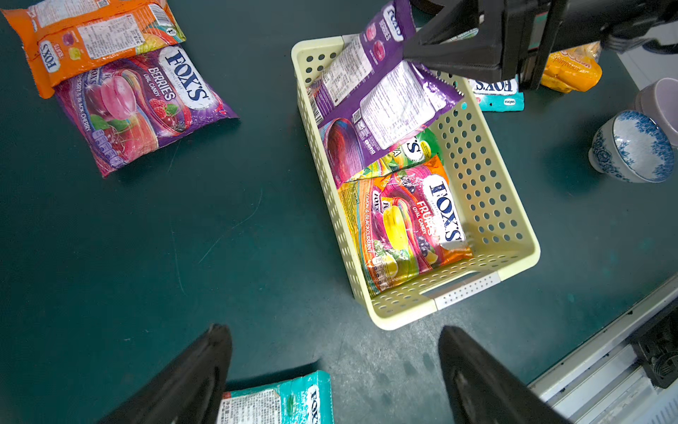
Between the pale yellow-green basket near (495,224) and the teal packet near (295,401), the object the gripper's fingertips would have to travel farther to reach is the pale yellow-green basket.
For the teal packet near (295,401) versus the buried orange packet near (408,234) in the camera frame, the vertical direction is down.
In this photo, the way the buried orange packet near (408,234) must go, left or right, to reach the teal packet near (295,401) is left.
